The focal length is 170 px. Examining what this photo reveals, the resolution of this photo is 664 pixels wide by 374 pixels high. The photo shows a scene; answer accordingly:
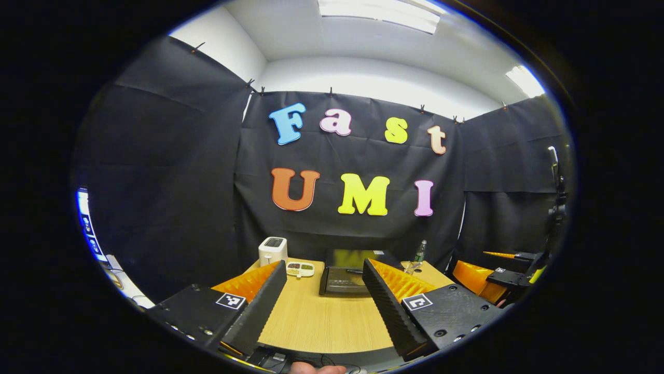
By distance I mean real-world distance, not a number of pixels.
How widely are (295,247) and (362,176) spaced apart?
671 mm

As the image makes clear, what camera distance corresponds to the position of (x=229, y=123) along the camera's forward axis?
80.1 cm

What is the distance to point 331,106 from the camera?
3.421ft

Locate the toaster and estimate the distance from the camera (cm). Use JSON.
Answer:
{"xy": [273, 250], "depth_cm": 68.9}

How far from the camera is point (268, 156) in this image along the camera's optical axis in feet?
3.297

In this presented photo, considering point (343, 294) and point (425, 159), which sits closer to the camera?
point (343, 294)

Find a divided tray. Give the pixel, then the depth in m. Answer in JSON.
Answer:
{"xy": [300, 268], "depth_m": 0.768}

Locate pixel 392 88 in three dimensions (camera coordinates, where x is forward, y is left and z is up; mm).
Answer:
(1079, -523, 979)

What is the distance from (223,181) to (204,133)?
342 mm

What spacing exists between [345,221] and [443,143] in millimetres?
1044

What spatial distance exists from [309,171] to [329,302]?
2.701 ft

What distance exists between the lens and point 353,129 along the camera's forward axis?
1045 mm

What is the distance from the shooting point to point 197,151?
0.611 meters

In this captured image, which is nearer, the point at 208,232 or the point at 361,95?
the point at 208,232

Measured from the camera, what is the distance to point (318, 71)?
1073mm

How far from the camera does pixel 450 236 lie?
101.0 centimetres

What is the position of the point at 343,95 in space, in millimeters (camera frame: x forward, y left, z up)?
(1046, -93, 801)

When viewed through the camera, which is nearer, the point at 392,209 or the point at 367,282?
the point at 367,282

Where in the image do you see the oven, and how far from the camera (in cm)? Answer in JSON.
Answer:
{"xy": [345, 267], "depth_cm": 55.0}

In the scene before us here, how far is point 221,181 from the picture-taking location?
799 millimetres
